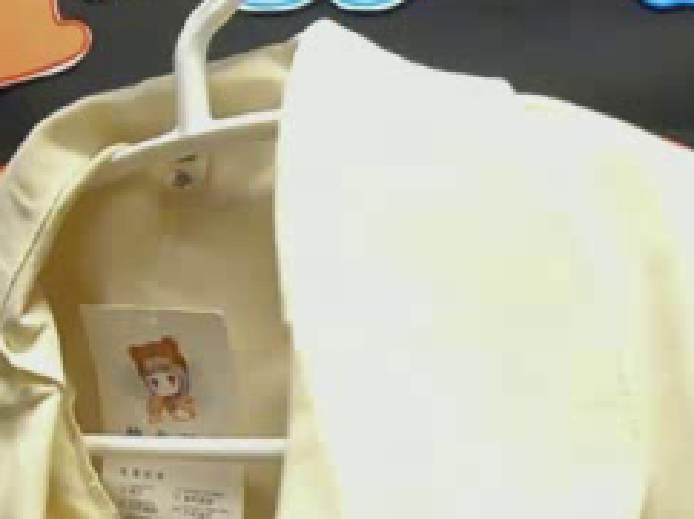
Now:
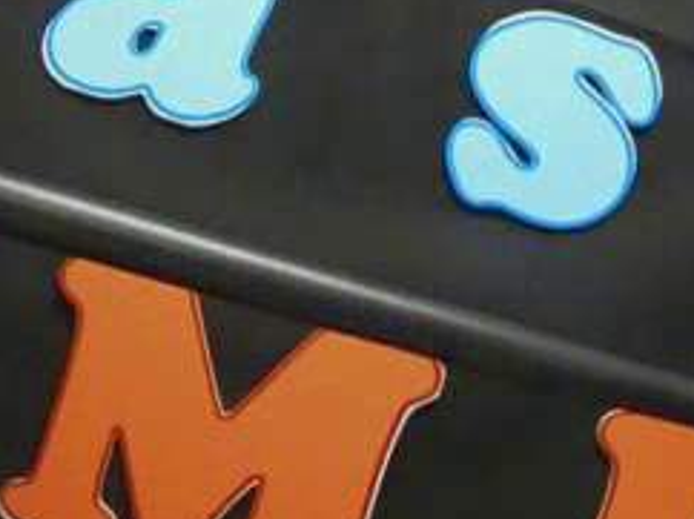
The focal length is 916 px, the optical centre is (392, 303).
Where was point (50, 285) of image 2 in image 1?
hidden
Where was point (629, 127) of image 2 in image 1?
out of view
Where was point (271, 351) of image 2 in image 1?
hidden
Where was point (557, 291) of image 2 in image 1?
out of view
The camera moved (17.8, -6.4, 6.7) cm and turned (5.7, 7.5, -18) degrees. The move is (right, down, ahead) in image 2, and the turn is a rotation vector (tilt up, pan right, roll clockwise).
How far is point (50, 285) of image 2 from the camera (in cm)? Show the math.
Match in image 1: hidden, so can't triangulate
Depth ~ 86.0 cm
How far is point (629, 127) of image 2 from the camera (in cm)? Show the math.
Match in image 1: out of view, so can't triangulate
Depth ~ 94.0 cm
